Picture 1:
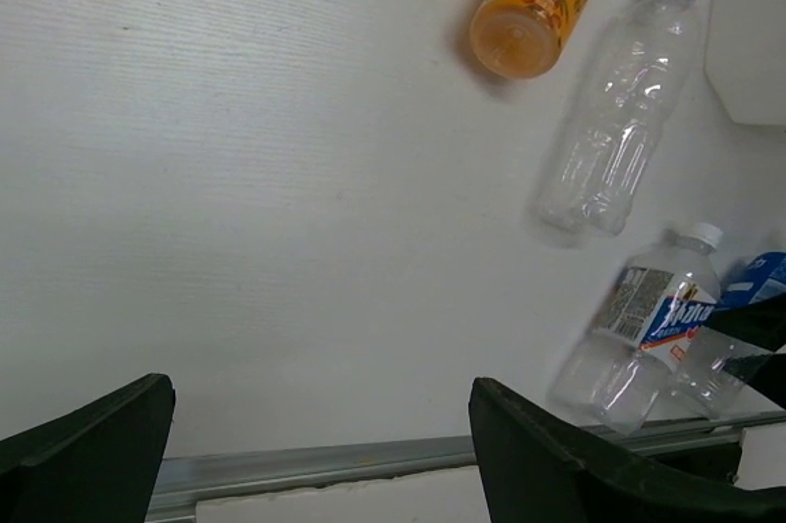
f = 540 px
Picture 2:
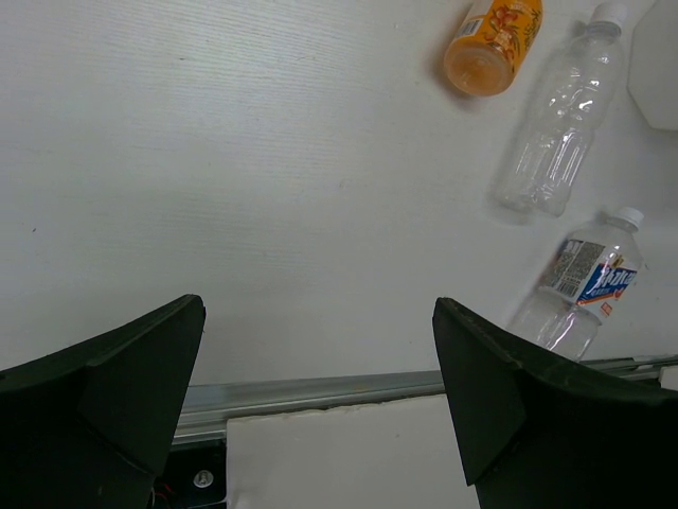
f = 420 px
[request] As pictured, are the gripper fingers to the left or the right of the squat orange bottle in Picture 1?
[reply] left
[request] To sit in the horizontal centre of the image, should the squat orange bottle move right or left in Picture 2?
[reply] left
